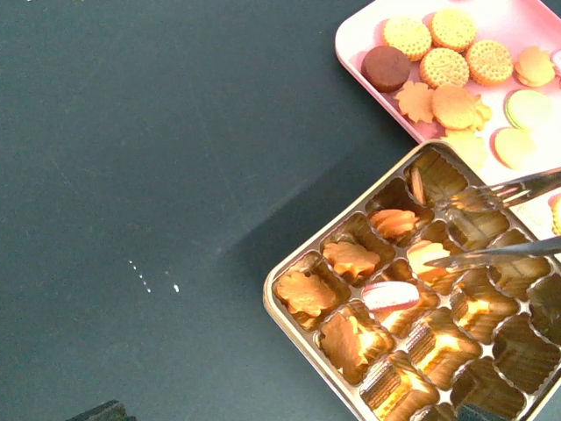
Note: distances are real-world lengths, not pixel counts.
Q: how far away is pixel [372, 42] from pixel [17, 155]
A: 32.9 centimetres
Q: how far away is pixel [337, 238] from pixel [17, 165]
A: 26.2 centimetres
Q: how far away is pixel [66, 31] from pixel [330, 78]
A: 24.3 centimetres
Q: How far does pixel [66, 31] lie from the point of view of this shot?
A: 34.7 centimetres
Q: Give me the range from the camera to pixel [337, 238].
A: 28.1 centimetres
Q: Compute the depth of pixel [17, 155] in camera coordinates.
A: 31.4 centimetres
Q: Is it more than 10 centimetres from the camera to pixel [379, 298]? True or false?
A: true
